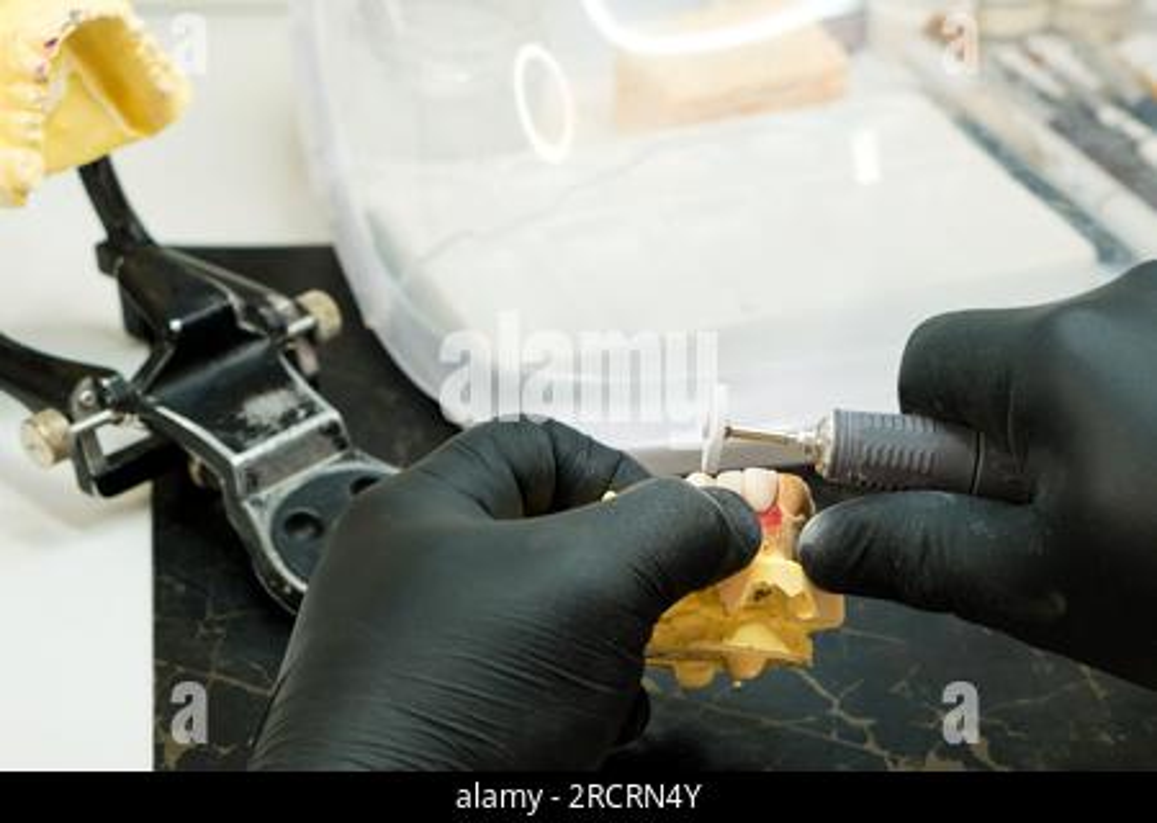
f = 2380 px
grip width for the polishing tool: 0.8 in
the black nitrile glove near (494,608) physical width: 3.5 in
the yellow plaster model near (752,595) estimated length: 2.5 in
